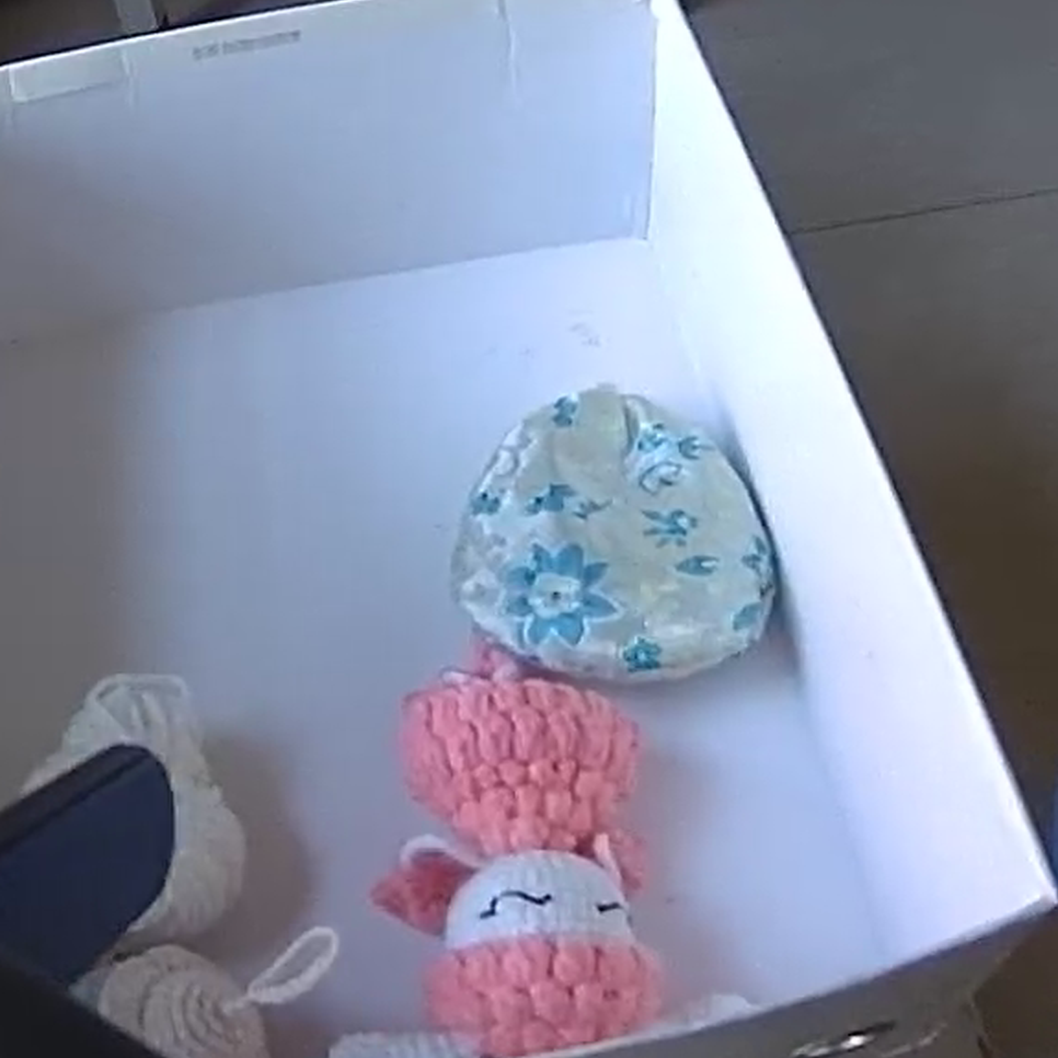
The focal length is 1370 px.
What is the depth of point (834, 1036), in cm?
25.6
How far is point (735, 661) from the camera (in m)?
0.390
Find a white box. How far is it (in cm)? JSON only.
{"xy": [162, 350], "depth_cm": 46.2}
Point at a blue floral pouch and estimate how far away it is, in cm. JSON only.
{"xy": [613, 551], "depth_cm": 37.4}
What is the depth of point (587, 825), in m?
0.330
